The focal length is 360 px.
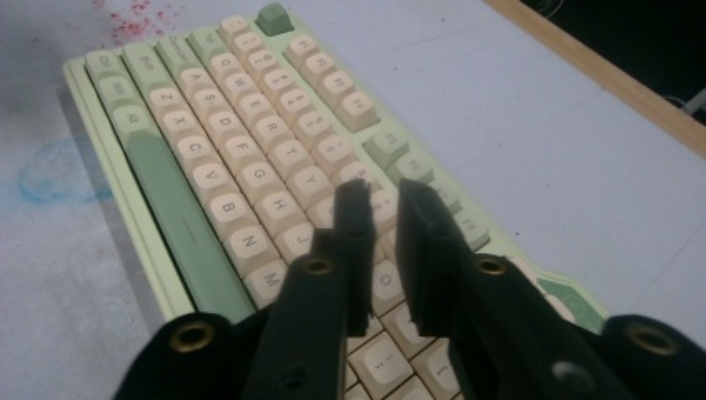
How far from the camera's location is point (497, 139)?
25.6 cm

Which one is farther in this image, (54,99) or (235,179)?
(54,99)

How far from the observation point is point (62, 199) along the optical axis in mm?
174

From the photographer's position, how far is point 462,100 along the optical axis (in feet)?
0.903

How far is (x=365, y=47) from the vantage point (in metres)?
0.294

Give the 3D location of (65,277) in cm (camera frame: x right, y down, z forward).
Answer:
(-12.3, 3.3, 15.4)

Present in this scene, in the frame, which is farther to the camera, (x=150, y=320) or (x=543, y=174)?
(x=543, y=174)

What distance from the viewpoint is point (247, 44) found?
212 mm

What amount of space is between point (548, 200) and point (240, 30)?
0.720ft

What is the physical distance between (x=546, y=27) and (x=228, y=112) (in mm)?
390

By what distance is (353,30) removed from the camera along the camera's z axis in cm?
30.5

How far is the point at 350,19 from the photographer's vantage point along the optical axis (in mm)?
315

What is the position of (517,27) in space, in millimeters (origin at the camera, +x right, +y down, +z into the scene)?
(165, -172, 360)

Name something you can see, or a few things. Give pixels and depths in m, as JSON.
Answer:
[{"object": "keyboard", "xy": [225, 159], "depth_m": 0.171}]

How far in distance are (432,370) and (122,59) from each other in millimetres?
225

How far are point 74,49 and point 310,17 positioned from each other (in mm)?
172

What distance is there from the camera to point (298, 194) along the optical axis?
16.4 cm

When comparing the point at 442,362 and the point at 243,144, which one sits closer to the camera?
the point at 442,362
